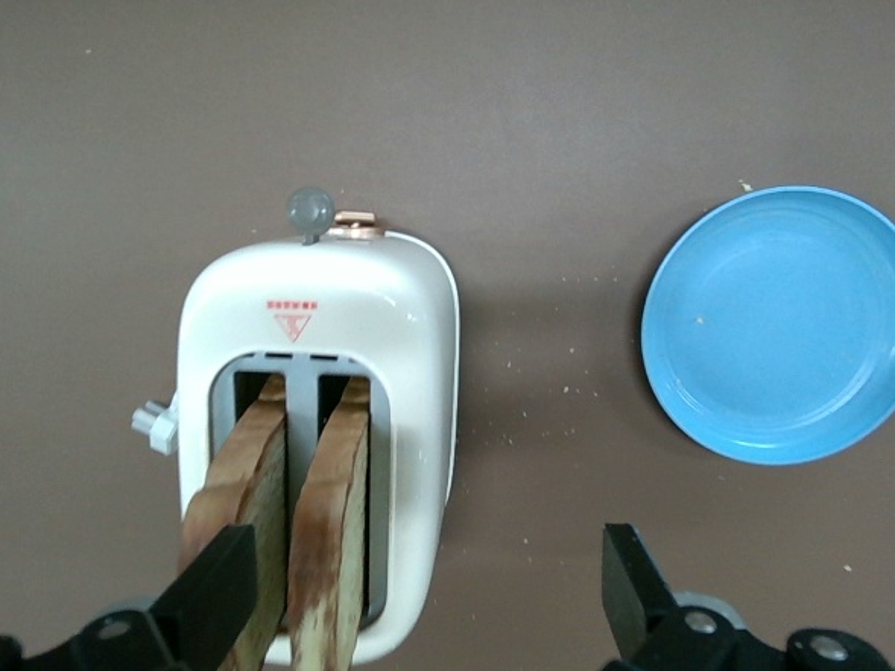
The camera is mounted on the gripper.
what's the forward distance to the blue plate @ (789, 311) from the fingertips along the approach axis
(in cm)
roughly 26.5 cm
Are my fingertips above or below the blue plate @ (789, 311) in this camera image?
below
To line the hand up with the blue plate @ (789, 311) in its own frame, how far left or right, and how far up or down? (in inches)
right: 9.5 in, up: 1.6 in
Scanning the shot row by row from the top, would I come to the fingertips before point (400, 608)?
yes
